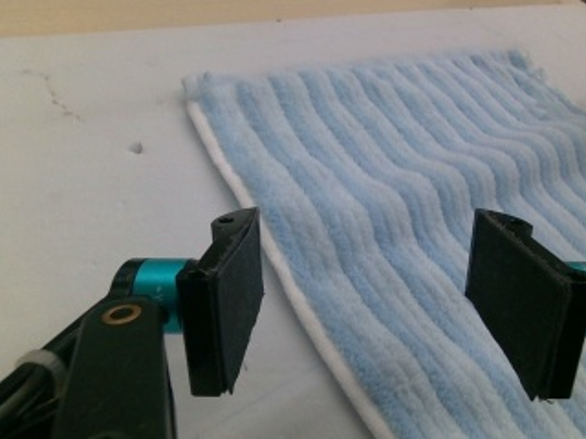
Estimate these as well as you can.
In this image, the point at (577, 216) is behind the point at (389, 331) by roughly 6 centimetres.
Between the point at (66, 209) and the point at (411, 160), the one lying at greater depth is the point at (411, 160).
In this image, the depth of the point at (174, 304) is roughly 7 centimetres.
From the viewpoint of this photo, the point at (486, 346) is 14 centimetres away.
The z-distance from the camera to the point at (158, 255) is 15 centimetres.
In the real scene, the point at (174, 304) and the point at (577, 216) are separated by 21 centimetres, point to point.
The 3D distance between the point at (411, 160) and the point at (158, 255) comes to 13 centimetres.
